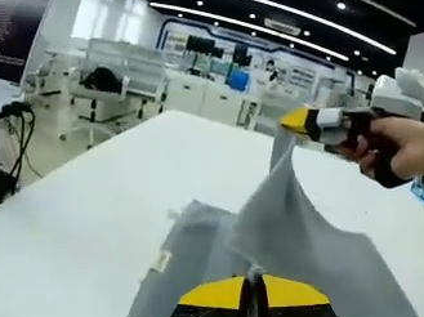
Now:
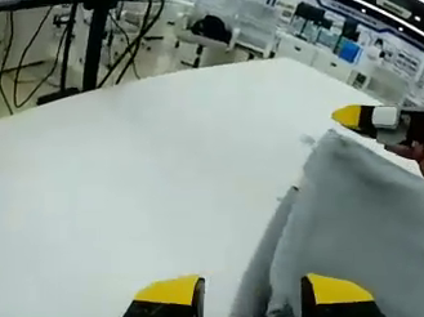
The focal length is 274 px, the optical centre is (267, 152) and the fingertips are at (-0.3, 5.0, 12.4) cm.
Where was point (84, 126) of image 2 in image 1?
[5, 245]
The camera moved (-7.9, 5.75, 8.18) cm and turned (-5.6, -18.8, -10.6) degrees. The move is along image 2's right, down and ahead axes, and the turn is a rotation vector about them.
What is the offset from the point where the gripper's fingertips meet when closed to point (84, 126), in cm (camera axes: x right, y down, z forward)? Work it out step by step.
In image 1: (5, 245)
Lens distortion: too large to triangulate
Estimated depth ≈ 20.5 cm
Right of the camera ≈ -16.4 cm
Down from the camera ≈ -2.3 cm
From the fingertips = (right, down, depth) - fingertips = (-16.4, -2.3, 20.5) - (-0.3, 5.0, 12.4) = (-16.1, -7.3, 8.1) cm
Between the fingers? no
